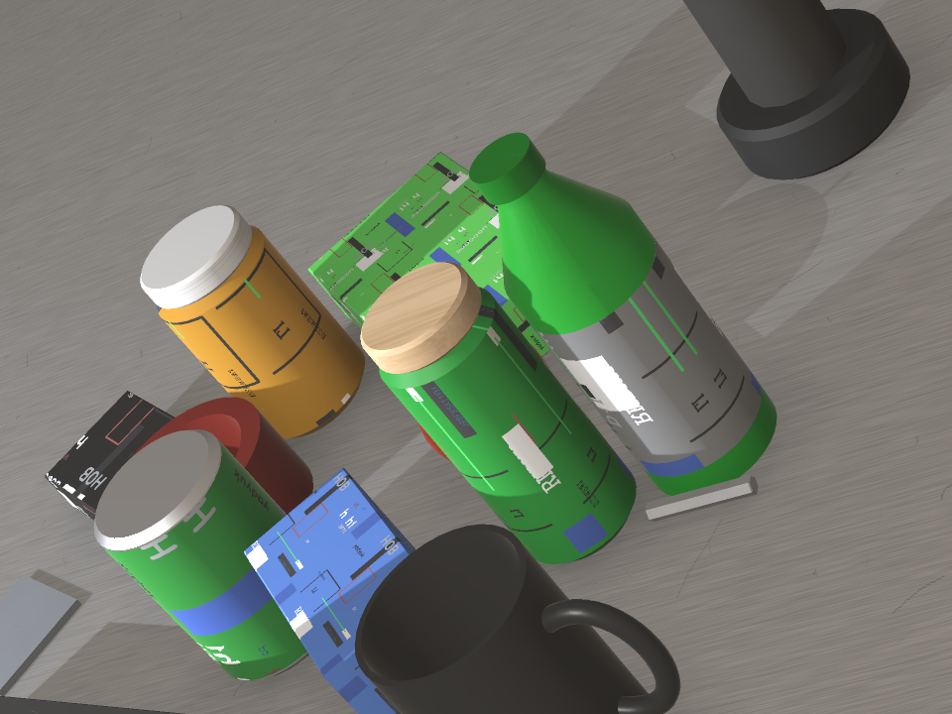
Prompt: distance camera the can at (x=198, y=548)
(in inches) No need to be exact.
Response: 45 inches

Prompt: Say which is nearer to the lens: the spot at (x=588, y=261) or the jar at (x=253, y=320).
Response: the spot at (x=588, y=261)

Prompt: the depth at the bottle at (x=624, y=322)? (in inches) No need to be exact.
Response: 41 inches

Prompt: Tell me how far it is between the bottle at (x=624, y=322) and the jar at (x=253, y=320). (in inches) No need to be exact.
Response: 12 inches

